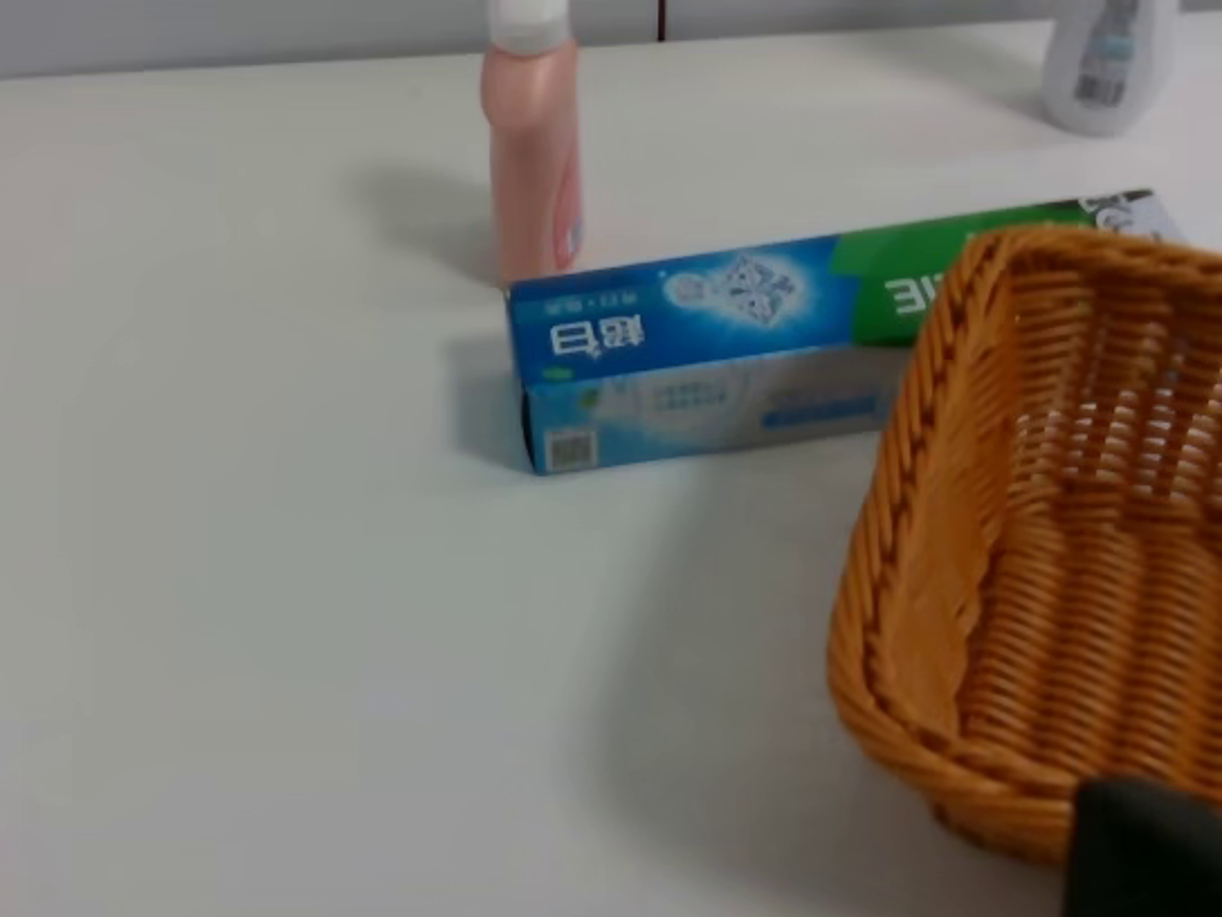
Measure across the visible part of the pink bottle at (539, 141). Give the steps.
True size ≈ 3.5 cm
Endpoints: (489, 142), (579, 141)
Size in pixels = sqrt((579 - 489)^2 + (142 - 141)^2) = 90 px
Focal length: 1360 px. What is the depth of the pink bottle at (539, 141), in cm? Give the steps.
Distance from the camera = focal length * true size / size in pixels = 1360 * 3.5 / 90 = 52.9 cm
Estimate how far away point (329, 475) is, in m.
0.48
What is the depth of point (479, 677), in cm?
42.2
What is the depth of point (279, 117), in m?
0.62
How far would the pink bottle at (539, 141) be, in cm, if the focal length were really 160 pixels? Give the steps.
Distance from the camera = focal length * true size / size in pixels = 160 * 3.5 / 90 = 6.2 cm
